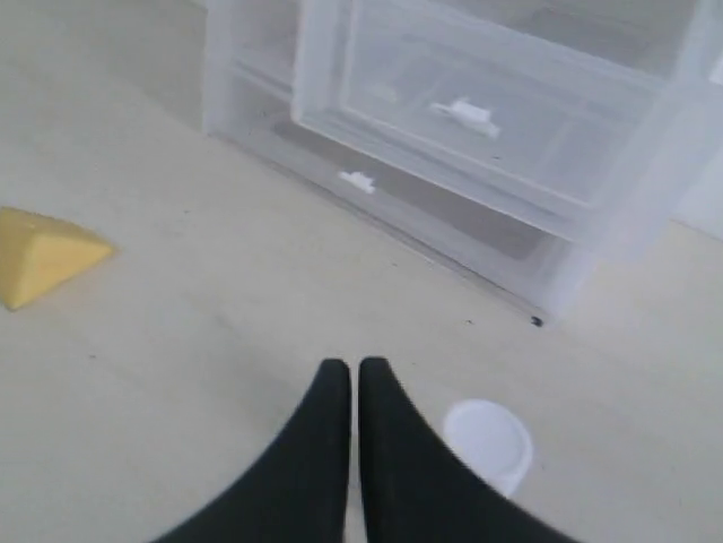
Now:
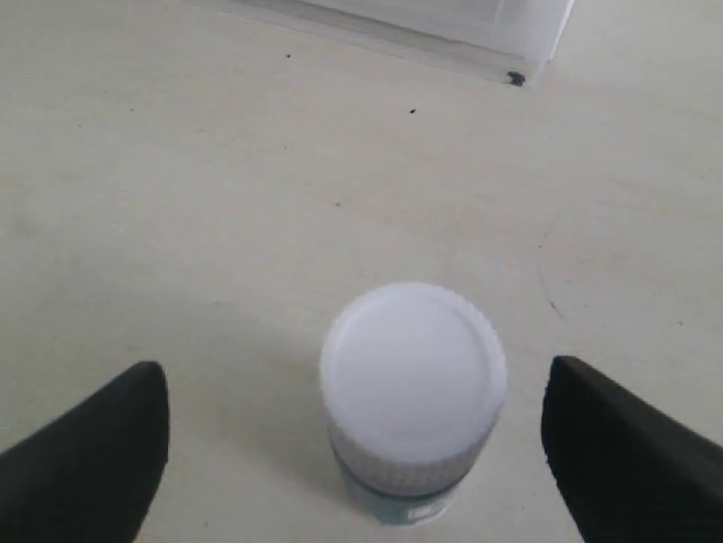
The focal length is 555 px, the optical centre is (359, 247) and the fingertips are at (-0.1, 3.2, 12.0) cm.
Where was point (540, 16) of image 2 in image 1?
[559, 290]
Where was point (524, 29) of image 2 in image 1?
[547, 294]
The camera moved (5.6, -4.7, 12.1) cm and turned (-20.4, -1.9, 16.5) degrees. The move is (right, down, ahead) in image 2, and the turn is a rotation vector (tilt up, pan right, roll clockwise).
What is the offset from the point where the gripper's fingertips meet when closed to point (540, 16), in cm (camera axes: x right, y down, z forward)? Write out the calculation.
Same point in image 1: (559, 290)
Lens distortion: small
With the camera's turn undone = (559, 290) rotated by (20.4, 1.9, -16.5) degrees = (566, 23)
Disparity in x = 566 - 540 = 26 px
Pixels from centre = 566 - 359 = 207 px
Depth = (focal length * move right - pixels from centre * move ahead) / disparity = (555 * 5.6 - 207 * 12.1) / 26 = (3108 - 2504.7) / 26 = 603.3 / 26 = 23.2 cm
Right of the camera = (x - centre x) * depth / focal length = (540 - 359) * 23.2 / 555 = 7.6 cm
Down from the camera = (y - centre y) * depth / focal length = (16 - 247) * 23.2 / 555 = -9.7 cm
From the fingertips = (right, down, depth) - fingertips = (7.6, -9.7, 23.2) - (-0.1, 3.2, 12.0) = (7.7, -12.9, 11.2) cm
Would the fingertips close on that exact spot? no
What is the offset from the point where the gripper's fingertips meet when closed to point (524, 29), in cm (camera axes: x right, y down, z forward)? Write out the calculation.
Same point in image 1: (547, 294)
Lens distortion: small
With the camera's turn undone = (547, 294) rotated by (20.4, 1.9, -16.5) degrees = (555, 31)
Disparity in x = 555 - 524 = 31 px
Pixels from centre = 555 - 359 = 196 px
Depth = (focal length * move right - pixels from centre * move ahead) / disparity = (555 * 5.6 - 196 * 12.1) / 31 = (3108 - 2371.6) / 31 = 736.4 / 31 = 23.8 cm
Right of the camera = (x - centre x) * depth / focal length = (524 - 359) * 23.8 / 555 = 7.1 cm
Down from the camera = (y - centre y) * depth / focal length = (29 - 247) * 23.8 / 555 = -9.3 cm
From the fingertips = (right, down, depth) - fingertips = (7.1, -9.3, 23.8) - (-0.1, 3.2, 12.0) = (7.2, -12.5, 11.8) cm
Would the fingertips close on that exact spot? no
